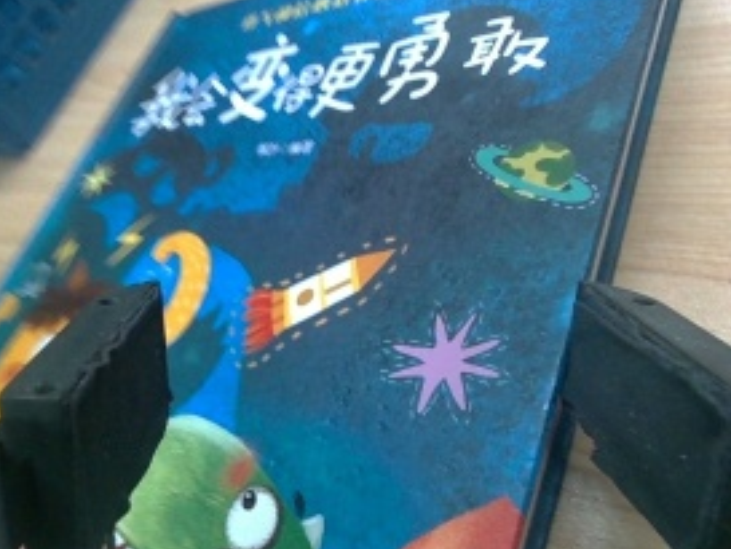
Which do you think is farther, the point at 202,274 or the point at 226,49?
the point at 226,49

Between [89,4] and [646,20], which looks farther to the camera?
[89,4]

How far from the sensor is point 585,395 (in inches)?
3.60

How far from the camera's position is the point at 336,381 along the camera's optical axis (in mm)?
117

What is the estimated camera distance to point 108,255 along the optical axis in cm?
19.3

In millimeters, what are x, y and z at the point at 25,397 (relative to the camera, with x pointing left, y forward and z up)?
(38, 61, -14)

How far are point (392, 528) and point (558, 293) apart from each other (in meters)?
0.049

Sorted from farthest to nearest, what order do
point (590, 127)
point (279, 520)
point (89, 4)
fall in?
point (89, 4) > point (590, 127) > point (279, 520)

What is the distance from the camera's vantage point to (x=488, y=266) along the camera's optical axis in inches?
4.58

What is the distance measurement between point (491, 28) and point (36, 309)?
0.578 feet

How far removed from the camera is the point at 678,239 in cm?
13.3

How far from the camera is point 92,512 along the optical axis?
66 mm

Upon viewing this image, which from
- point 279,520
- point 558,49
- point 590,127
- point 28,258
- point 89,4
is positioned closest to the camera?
point 279,520

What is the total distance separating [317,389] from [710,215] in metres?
0.094

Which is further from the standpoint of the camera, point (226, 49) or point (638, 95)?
point (226, 49)

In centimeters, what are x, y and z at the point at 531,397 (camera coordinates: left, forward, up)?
(-2.6, 9.5, -2.0)

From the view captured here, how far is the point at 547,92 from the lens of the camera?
14.6 centimetres

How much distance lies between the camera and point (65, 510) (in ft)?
0.208

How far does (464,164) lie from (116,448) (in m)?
0.103

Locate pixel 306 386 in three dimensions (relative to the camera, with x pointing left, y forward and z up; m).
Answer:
(0.013, 0.121, -0.024)

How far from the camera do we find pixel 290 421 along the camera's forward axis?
0.116 metres

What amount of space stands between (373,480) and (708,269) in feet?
0.277

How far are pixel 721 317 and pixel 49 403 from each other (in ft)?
0.402
